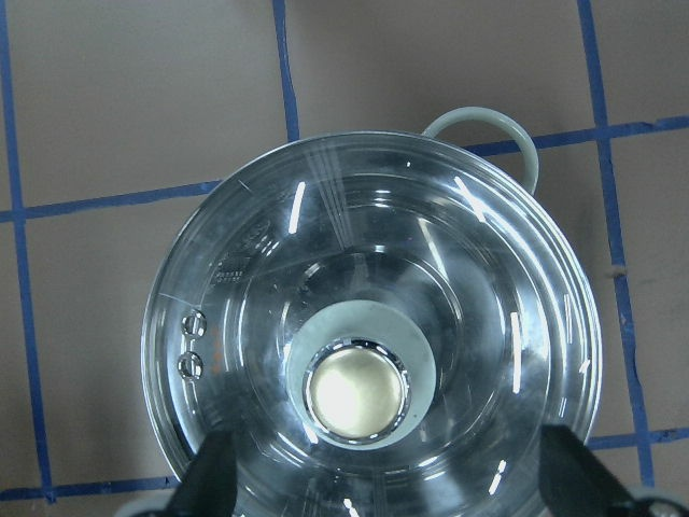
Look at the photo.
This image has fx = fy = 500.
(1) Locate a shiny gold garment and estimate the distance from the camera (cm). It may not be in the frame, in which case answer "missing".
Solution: missing
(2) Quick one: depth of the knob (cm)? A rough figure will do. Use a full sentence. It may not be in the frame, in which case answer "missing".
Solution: In camera coordinates, the knob has a depth of 20 centimeters.
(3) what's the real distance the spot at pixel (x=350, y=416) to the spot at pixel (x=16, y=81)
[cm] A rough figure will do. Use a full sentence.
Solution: The vector from the spot at pixel (x=350, y=416) to the spot at pixel (x=16, y=81) has a length of 42 centimeters.
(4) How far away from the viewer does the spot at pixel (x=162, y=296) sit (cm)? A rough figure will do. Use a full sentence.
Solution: In camera coordinates, the spot at pixel (x=162, y=296) has a depth of 27 centimeters.
